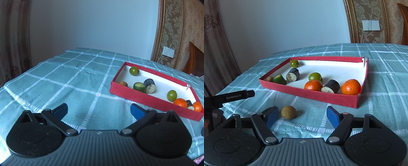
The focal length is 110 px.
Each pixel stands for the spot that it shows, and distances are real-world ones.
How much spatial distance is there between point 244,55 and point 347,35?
1.06m

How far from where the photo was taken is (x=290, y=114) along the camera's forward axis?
8.20 inches

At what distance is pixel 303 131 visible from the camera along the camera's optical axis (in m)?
0.18

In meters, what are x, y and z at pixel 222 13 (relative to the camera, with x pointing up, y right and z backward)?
(0.797, -0.943, -0.739)

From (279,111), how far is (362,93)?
7.97 inches

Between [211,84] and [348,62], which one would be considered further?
[211,84]

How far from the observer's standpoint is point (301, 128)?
0.19 meters

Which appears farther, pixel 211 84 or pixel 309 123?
pixel 211 84

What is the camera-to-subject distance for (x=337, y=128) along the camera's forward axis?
68 mm

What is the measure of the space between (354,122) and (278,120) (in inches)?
6.88

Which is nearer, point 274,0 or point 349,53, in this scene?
point 349,53

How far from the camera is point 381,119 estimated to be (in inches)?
6.17

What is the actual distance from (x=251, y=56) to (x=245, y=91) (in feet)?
3.25

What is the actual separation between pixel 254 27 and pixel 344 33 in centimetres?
84.7

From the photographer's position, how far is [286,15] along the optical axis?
0.79 meters

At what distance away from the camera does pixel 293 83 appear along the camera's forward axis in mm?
335

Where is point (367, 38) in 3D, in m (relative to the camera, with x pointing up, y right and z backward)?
(0.375, 0.526, -0.754)

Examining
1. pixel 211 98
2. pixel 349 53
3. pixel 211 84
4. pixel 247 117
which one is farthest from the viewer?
pixel 211 84

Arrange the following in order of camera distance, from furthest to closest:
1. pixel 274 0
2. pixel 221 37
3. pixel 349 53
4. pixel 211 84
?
pixel 221 37 > pixel 274 0 > pixel 211 84 > pixel 349 53

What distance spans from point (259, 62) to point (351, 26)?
0.76 meters

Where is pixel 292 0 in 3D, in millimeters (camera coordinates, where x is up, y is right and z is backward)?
(708, -106, -714)

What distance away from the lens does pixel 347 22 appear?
705 millimetres

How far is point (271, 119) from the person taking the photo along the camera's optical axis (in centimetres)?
9.9
